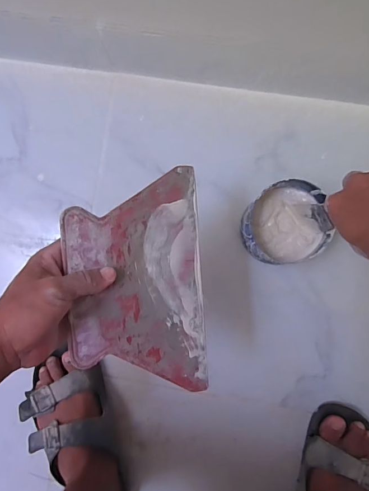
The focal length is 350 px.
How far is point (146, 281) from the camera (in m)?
0.328
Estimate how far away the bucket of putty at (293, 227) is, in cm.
48.1
